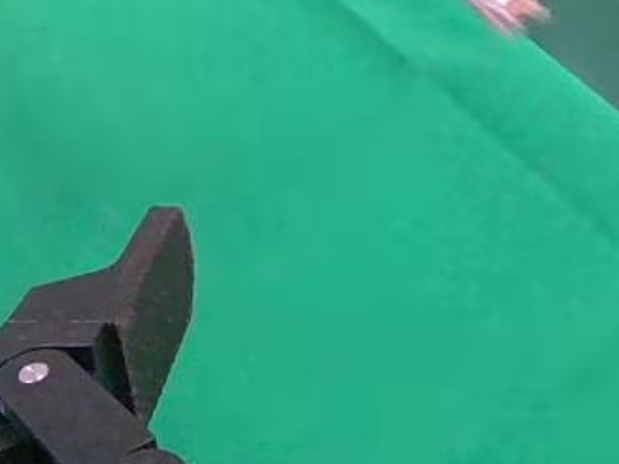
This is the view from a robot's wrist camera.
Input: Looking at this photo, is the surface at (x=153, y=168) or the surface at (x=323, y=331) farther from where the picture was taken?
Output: the surface at (x=153, y=168)
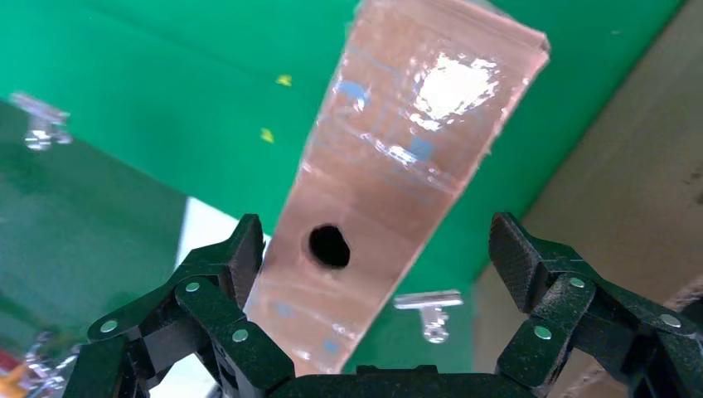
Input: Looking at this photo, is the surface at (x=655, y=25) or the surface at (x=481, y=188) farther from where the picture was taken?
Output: the surface at (x=481, y=188)
